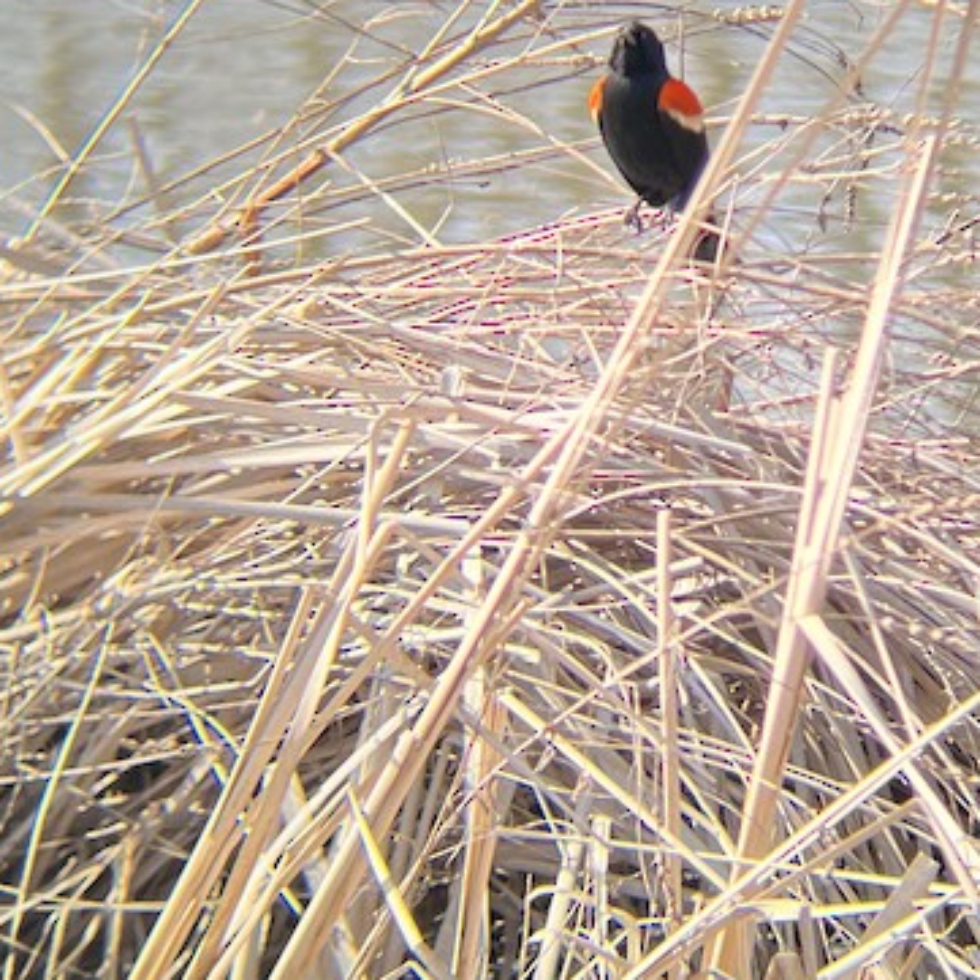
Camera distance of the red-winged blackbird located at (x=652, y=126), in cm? Somewhere near 165.5 centimeters.
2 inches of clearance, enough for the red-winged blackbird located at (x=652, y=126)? nope
